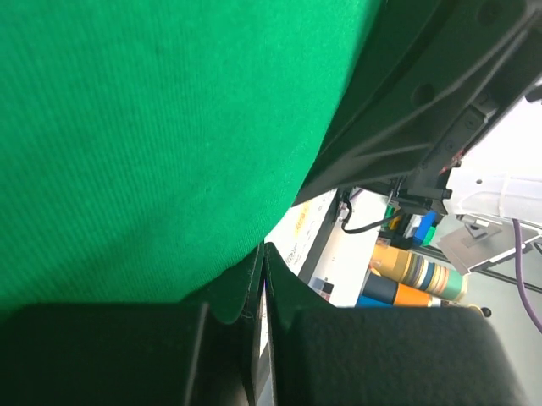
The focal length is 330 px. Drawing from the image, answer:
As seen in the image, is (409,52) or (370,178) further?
(370,178)

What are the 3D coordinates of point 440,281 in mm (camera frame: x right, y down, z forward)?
(1581, 674, 2952)

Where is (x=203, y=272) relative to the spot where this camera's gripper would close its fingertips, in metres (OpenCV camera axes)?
(-0.018, 0.003, -0.043)

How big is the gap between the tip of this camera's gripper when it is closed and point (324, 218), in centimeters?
28.6

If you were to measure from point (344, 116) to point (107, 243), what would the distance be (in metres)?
0.125

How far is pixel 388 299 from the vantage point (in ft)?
9.214

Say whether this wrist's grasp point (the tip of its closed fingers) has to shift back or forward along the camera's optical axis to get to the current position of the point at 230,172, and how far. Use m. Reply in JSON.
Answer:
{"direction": "back", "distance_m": 0.053}

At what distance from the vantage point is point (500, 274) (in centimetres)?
322.4

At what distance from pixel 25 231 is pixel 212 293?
4.6 cm

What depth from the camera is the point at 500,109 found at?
15.1cm

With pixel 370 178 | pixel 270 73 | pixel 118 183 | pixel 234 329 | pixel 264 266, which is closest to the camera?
pixel 234 329

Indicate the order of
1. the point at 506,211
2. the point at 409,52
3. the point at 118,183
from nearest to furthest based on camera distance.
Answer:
the point at 118,183
the point at 409,52
the point at 506,211

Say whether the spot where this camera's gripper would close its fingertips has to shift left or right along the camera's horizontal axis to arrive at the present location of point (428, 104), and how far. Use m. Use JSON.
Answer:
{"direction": "right", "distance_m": 0.070}

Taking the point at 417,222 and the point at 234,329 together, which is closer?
the point at 234,329

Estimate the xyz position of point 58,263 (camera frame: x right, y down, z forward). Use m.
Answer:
(-0.037, 0.010, 0.059)

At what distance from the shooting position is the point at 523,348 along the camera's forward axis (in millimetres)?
2908

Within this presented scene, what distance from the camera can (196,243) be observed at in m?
0.097

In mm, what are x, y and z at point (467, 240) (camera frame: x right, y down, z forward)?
(654, 111, 1058)

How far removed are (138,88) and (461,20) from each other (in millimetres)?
124

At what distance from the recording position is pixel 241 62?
7.8cm

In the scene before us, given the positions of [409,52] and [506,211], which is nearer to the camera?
[409,52]

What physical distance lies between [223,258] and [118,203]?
0.055 meters

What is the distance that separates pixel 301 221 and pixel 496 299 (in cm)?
368.4

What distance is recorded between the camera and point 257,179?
11.2cm

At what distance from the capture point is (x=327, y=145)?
163mm

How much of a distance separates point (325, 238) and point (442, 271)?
296.4cm

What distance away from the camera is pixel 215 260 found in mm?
110
